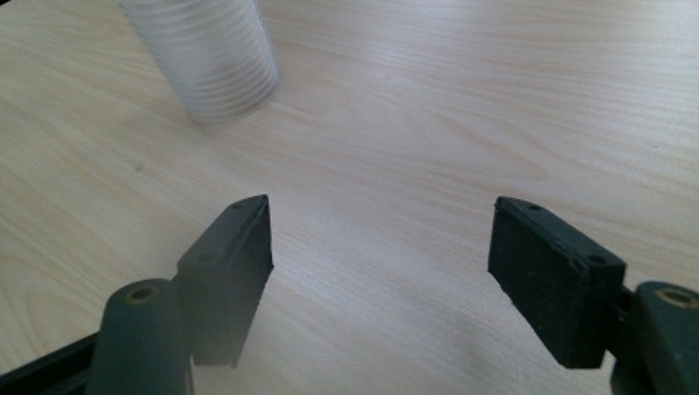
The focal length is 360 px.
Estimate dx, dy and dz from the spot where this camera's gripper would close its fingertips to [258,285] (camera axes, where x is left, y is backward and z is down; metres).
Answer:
(0.032, 0.021, 0.016)

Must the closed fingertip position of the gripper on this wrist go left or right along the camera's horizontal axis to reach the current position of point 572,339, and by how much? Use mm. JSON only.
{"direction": "right", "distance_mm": 36}

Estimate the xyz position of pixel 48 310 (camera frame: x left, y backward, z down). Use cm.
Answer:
(13.9, -16.4, 5.2)

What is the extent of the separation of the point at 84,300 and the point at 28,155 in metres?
0.140

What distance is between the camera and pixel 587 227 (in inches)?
5.83

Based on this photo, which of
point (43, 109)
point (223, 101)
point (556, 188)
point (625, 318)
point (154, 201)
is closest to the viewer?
point (625, 318)

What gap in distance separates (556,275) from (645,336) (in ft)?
0.060

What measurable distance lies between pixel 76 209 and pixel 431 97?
212 mm

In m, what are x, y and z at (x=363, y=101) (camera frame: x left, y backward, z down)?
(-0.009, -0.217, -0.058)

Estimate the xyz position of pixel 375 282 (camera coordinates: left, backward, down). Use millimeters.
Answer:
(-11, -148, 35)

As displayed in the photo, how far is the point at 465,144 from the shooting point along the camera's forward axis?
185 mm

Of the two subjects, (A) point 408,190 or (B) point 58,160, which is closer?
(A) point 408,190

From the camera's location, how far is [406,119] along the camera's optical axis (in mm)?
203

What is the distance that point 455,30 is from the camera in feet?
0.810

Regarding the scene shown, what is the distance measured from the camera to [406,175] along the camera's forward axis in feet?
0.587

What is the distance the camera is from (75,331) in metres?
0.156

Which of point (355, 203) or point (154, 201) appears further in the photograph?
point (154, 201)

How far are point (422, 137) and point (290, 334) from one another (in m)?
0.118

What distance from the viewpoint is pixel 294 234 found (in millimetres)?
169

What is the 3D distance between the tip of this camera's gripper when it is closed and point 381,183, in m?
0.067

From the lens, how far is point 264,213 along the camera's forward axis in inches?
3.77

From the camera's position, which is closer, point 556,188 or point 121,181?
point 556,188

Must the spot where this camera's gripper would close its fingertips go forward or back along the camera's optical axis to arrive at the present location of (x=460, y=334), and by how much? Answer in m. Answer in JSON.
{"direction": "forward", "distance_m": 0.019}

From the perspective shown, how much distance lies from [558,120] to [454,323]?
4.81 inches

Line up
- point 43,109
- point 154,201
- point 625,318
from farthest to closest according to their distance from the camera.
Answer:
point 43,109 > point 154,201 > point 625,318

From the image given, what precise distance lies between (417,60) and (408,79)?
0.021m

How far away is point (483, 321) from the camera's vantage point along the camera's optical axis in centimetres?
13.3
